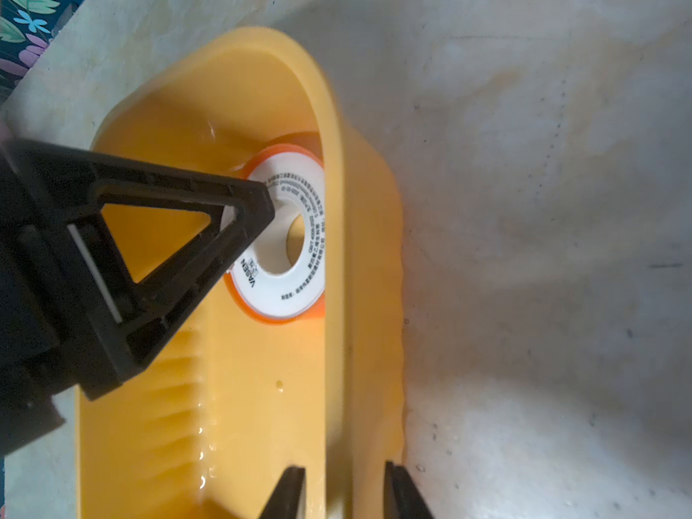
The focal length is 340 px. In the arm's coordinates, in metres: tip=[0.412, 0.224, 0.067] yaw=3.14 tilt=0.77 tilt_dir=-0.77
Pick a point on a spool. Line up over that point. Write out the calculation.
Spool: pixel (274, 281)
Spot straight below the gripper: (404, 433)
Gap right in the image ≈ -0.044 m
Gap up in the image ≈ 0.058 m
Image right, in the arm's axes = (cos(yaw), sin(yaw)) = (cos(3.14), sin(3.14)) = (-1.000, 0.002)
Image up, in the arm's axes = (-sin(yaw), cos(yaw)) = (-0.002, -1.000)
Move = gap right × image right + gap up × image up = -0.044 × (-1.000, 0.002) + 0.058 × (-0.002, -1.000) = (0.044, -0.058) m
Goal = tip + move = (0.412, 0.224) + (0.044, -0.058) = (0.456, 0.166) m
Length of the move = √(0.044² + (-0.058)²) = 0.073 m
Lined up already (within 0.02 m)? 0.073 ≥ 0.02, so no
